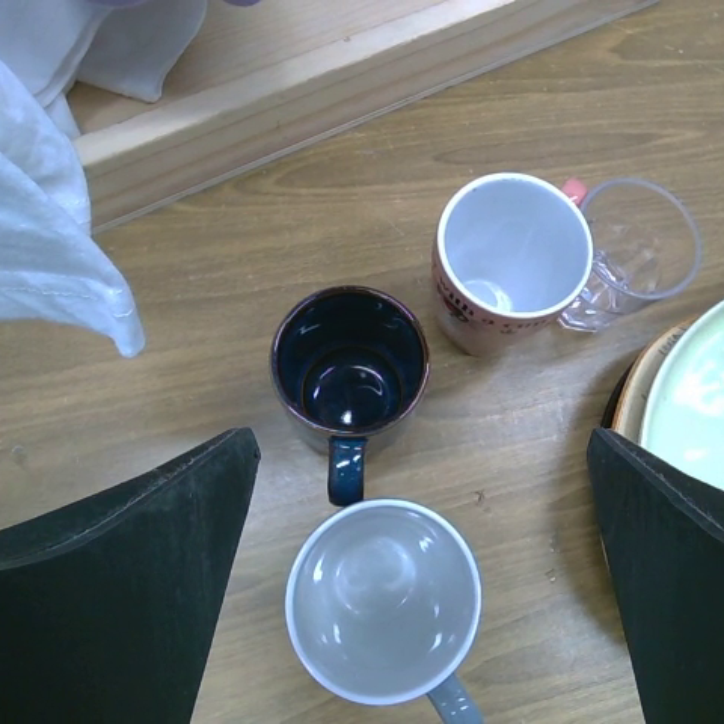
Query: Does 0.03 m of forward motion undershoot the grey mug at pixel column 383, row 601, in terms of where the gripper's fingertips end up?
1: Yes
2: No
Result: 2
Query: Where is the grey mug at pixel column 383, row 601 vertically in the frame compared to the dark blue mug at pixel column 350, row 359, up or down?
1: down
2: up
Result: 1
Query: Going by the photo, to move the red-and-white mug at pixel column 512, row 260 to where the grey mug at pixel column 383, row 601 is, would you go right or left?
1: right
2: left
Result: 2
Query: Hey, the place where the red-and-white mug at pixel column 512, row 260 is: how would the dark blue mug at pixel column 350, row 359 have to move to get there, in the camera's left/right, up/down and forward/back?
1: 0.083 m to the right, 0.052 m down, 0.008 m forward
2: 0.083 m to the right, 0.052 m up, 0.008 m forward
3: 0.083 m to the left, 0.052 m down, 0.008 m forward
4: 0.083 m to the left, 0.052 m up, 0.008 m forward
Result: 2
